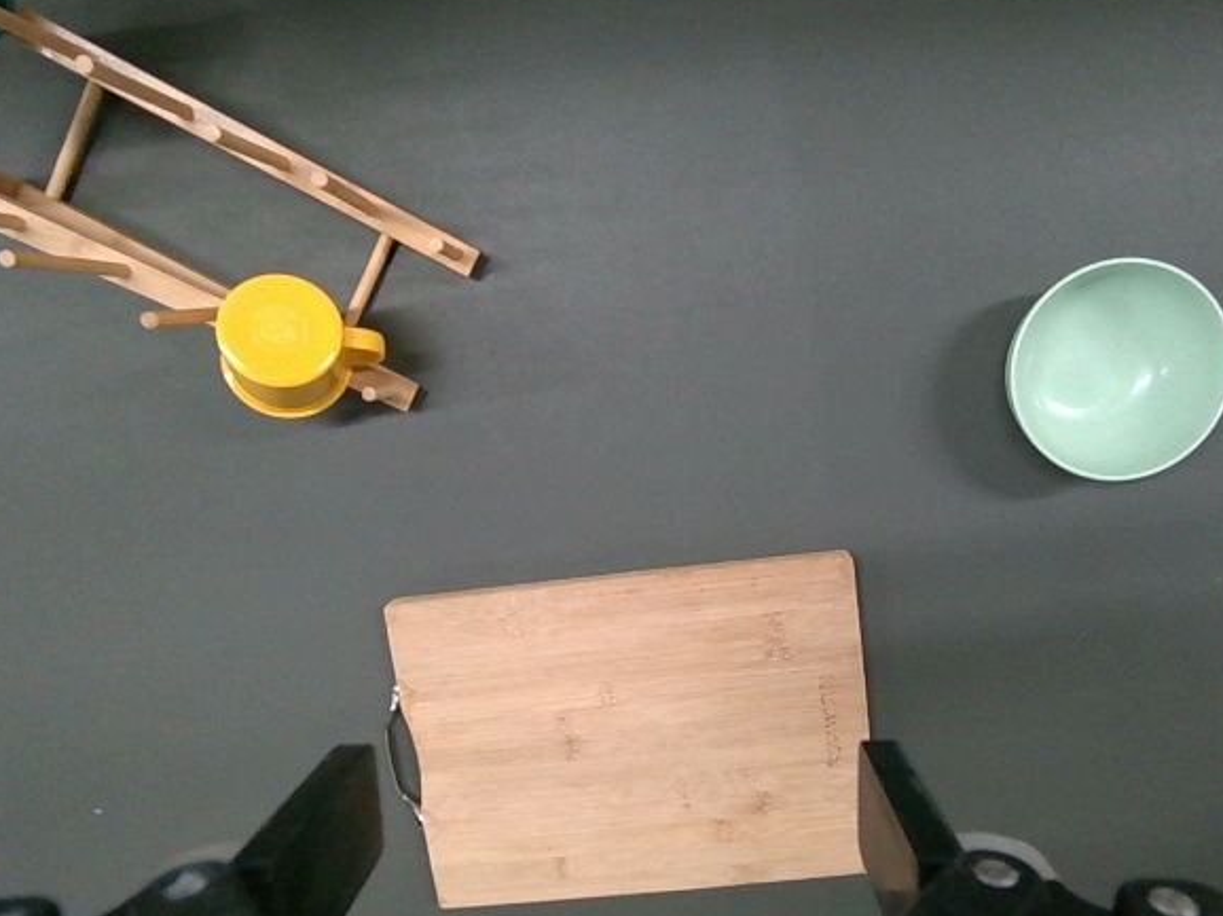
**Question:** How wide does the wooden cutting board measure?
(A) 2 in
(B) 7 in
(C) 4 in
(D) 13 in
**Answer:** D

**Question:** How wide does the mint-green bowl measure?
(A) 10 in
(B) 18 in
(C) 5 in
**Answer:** C

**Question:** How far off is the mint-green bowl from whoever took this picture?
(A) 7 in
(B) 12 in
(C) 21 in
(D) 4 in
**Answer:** C

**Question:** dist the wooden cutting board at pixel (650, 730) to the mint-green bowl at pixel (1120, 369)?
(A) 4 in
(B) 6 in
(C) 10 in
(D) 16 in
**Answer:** D

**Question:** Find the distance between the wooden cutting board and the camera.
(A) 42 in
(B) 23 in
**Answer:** B

